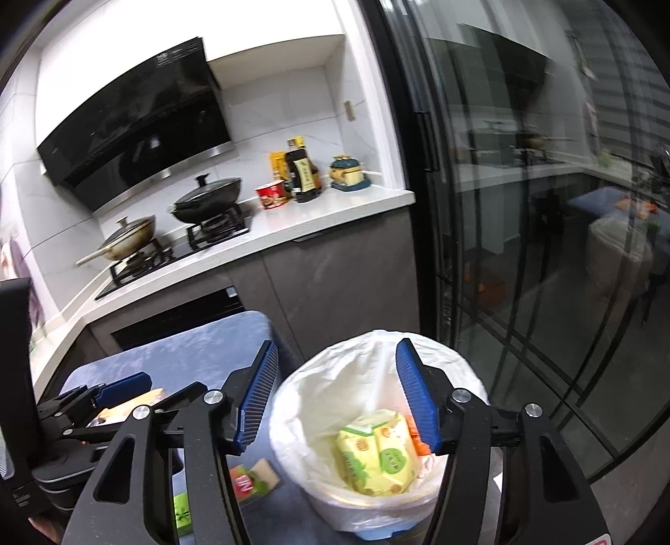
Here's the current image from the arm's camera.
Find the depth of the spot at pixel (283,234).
29.5 inches

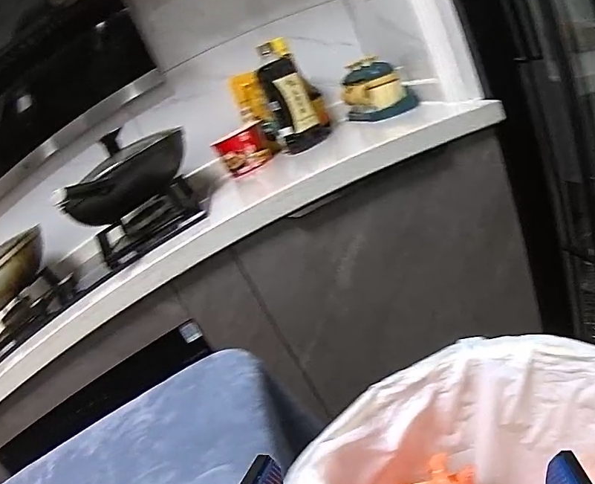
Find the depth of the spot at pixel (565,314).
36.0 inches

